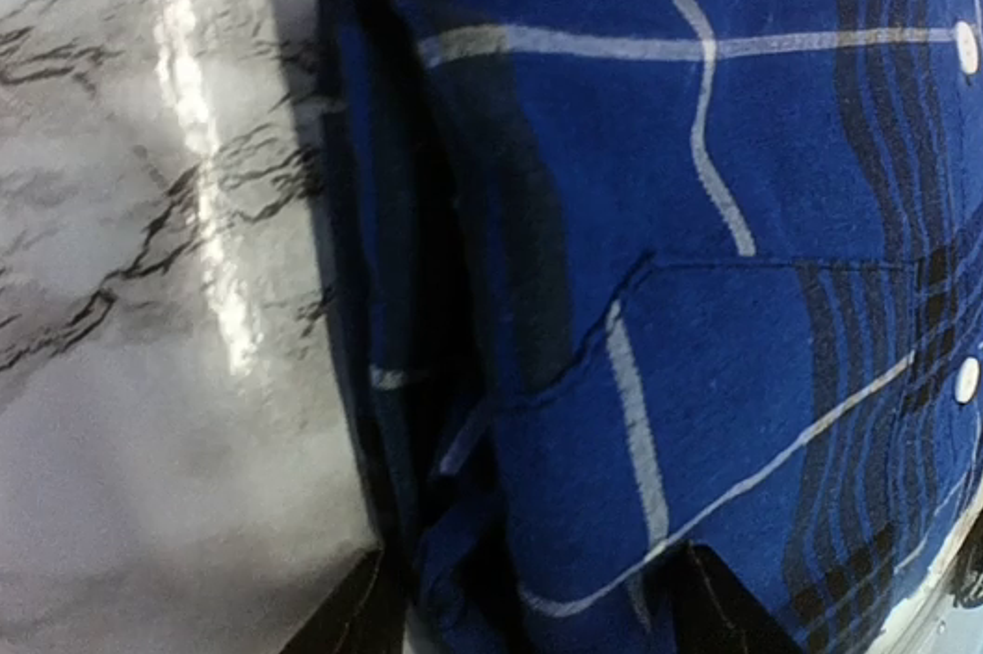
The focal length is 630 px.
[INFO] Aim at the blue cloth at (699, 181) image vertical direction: Up
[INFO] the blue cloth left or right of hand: Right
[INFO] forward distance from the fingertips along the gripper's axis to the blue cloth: 1.4 centimetres
